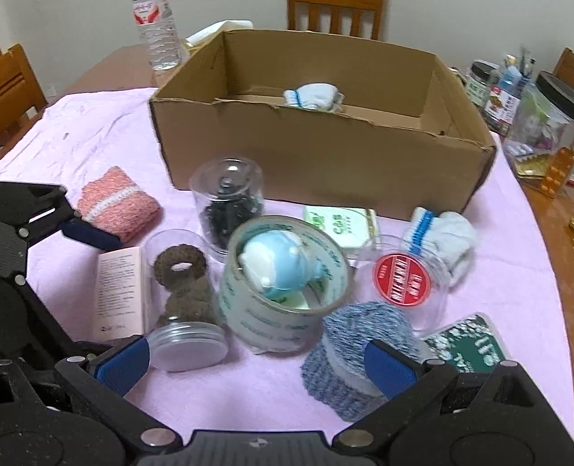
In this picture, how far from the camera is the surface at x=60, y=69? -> approximately 141.9 cm
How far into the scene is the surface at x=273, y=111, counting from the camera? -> approximately 23.9 cm
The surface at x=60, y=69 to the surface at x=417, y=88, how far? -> approximately 191.8 cm
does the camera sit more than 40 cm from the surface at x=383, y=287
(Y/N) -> N
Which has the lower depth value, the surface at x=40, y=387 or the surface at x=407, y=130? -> the surface at x=40, y=387
